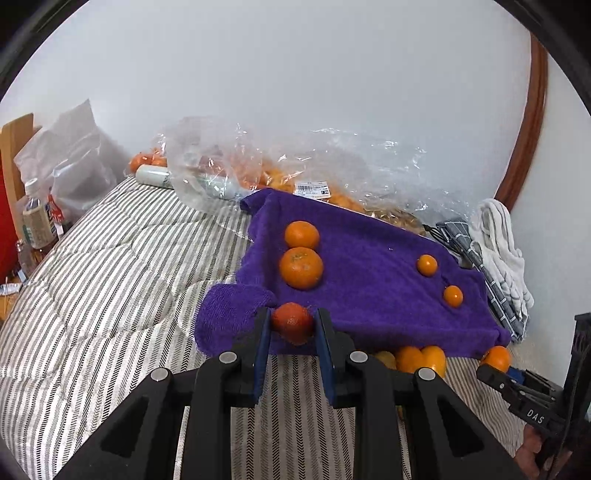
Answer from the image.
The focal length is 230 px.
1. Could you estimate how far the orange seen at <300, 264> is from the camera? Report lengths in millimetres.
201 millimetres
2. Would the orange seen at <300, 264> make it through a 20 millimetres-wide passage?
no
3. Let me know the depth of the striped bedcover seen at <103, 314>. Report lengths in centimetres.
12.9 centimetres
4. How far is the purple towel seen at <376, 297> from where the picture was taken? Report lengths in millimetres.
238 millimetres
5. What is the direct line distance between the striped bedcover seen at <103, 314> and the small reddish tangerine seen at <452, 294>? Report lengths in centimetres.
39.5 centimetres
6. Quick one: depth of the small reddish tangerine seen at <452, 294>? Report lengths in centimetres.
25.7 centimetres
